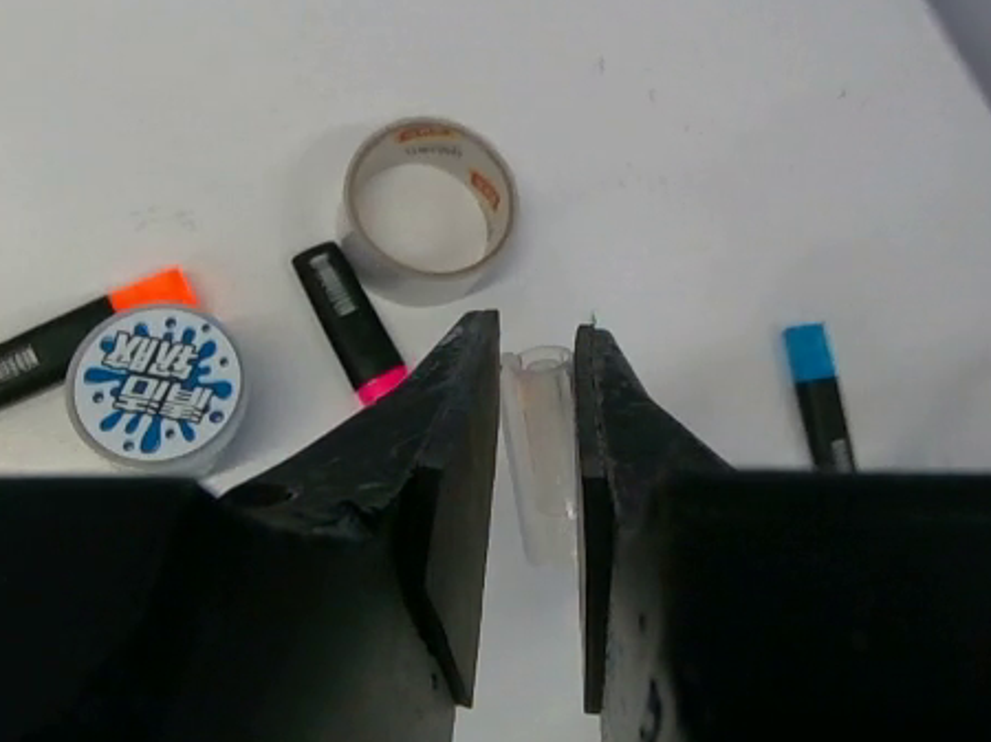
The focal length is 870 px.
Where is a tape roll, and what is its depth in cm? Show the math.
Position in the image: (441, 144)
Edge pixels: (428, 117), (428, 304)
Size in the image = 304 − 117 = 187 px
Actual size ≈ 9.3 cm
Distance from the camera = focal length × actual size / size in the image = 870 × 9.3 / 187 = 43.3 cm
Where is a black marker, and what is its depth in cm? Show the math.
Position in the image: (357, 335)
Edge pixels: (327, 333), (374, 308)
Size in the image = √((374 − 327)² + (333 − 308)²) = 53 px
Actual size ≈ 2.5 cm
Distance from the camera = focal length × actual size / size in the image = 870 × 2.5 / 53 = 41.0 cm
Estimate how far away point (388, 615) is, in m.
0.062
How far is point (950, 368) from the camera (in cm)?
54.0
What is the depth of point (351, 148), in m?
0.457
